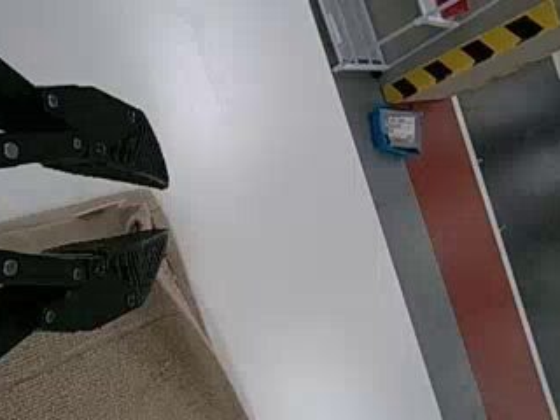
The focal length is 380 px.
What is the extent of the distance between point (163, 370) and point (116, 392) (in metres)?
0.028

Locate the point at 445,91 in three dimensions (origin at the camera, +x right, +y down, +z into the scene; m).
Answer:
(0.982, -0.702, 2.199)

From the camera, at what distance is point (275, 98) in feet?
1.129

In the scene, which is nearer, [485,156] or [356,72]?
[356,72]

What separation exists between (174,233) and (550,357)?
136.94 inches

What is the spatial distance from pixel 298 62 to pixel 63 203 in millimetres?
248

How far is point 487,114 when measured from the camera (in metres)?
2.978

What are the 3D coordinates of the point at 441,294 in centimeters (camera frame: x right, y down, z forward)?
(86.9, 45.6, 199.5)

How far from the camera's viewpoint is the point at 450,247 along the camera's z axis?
7.340 feet

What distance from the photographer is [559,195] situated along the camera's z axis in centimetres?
379.0

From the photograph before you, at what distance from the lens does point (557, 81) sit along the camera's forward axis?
4.844m

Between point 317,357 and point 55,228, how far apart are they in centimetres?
21.7

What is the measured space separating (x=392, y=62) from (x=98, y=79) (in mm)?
1869

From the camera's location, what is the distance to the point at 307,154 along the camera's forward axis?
35.6 cm

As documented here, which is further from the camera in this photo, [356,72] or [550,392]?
[550,392]

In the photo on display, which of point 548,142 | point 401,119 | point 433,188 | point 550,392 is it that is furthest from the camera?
point 548,142

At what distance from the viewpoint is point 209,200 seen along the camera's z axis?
0.932 ft

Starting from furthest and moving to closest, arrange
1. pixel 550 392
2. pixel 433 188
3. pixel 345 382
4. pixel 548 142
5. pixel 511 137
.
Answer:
pixel 548 142 > pixel 511 137 > pixel 550 392 > pixel 433 188 > pixel 345 382

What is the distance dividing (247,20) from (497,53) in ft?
5.425

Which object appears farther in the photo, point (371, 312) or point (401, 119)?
point (401, 119)

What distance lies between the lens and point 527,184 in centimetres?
323.1

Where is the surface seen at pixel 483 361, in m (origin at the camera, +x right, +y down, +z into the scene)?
(1.228, 0.913, 2.220)

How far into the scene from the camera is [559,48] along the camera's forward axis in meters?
1.904
